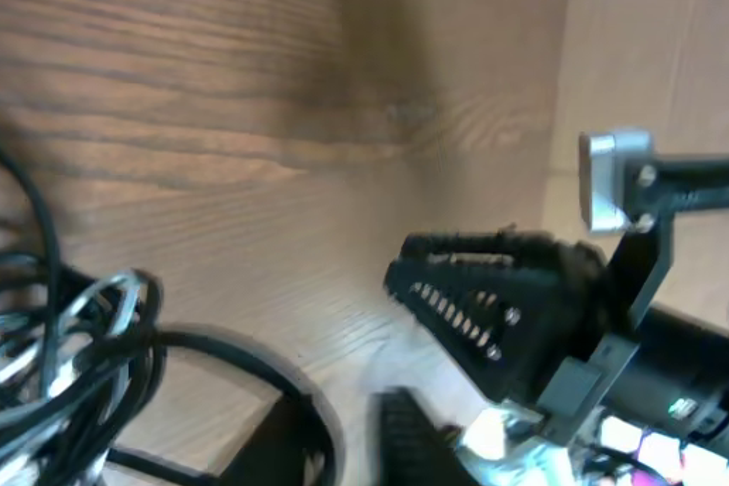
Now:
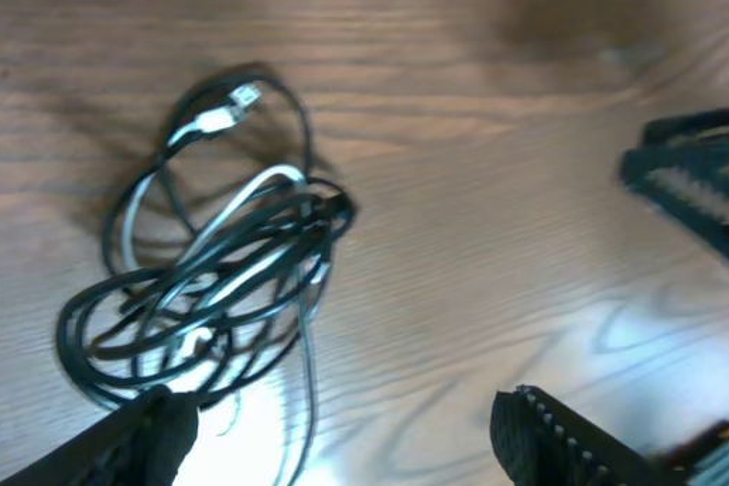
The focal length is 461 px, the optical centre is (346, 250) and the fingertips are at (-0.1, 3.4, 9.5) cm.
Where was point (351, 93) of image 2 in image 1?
[106, 117]
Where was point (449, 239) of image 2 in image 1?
[225, 299]
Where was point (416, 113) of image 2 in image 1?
[193, 150]
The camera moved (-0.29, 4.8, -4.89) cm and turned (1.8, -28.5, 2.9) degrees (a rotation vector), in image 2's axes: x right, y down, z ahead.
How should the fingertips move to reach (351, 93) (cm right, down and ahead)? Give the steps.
Same point in image 1: (106, 117)
Lens distortion: small
Without the rotation = (106, 117) rotated by (-1.8, 28.5, -2.9) degrees = (350, 152)
Shift in y = 152 - 93 = 59 px
Pixels from centre = 152 - 250 = -98 px
Depth = (focal length * move down - pixels from centre * move ahead) / shift = (461 * 4.8 - (-98) * (-4.89)) / 59 = (2212.8 - 479.22) / 59 = 1733.58 / 59 = 29.4 cm
Right of the camera = (x - centre x) * depth / focal length = (351 - 346) * 29.4 / 461 = 0.3 cm
Down from the camera = (y - centre y) * depth / focal length = (93 - 250) * 29.4 / 461 = -10.0 cm
From the fingertips = (right, down, depth) - fingertips = (0.3, -10.0, 29.4) - (-0.1, 3.4, 9.5) = (0.4, -13.4, 19.9) cm
If I closed now, would that point be between the fingertips? no
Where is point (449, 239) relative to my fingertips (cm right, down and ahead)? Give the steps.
Same point in image 1: (225, 299)
Lens distortion: small
Without the rotation = (225, 299) rotated by (-1.8, 28.5, -2.9) degrees = (462, 314)
Shift in y = 314 - 239 = 75 px
Pixels from centre = 314 - 250 = 64 px
Depth = (focal length * move down - pixels from centre * move ahead) / shift = (461 * 4.8 - 64 * (-4.89)) / 75 = (2212.8 - (-312.96)) / 75 = 2525.76 / 75 = 33.7 cm
Right of the camera = (x - centre x) * depth / focal length = (449 - 346) * 33.7 / 461 = 7.5 cm
Down from the camera = (y - centre y) * depth / focal length = (239 - 250) * 33.7 / 461 = -0.8 cm
From the fingertips = (right, down, depth) - fingertips = (7.5, -0.8, 33.7) - (-0.1, 3.4, 9.5) = (7.6, -4.2, 24.2) cm
If I closed now, would that point be between the fingertips? no
